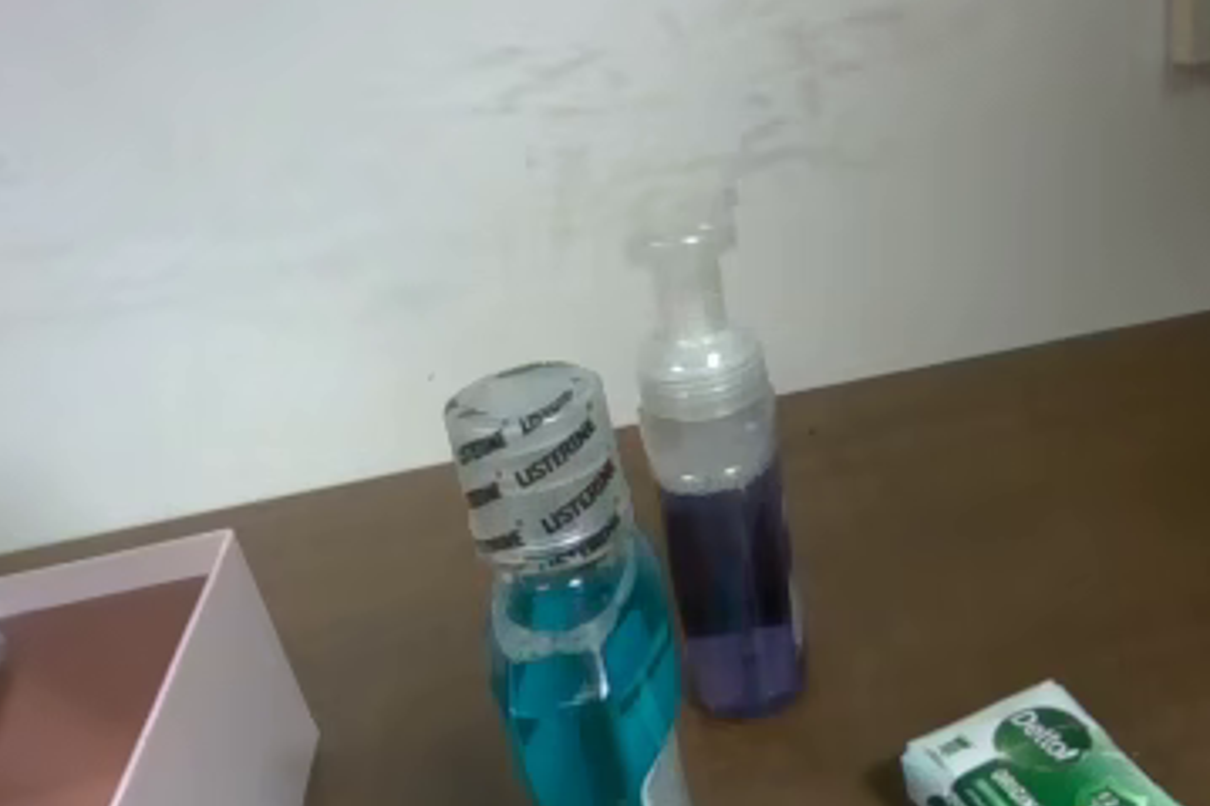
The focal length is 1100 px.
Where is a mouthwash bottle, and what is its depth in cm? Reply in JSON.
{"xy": [588, 662], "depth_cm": 21.2}
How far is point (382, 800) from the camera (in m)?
0.384
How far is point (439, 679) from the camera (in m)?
0.443
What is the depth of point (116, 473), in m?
0.622
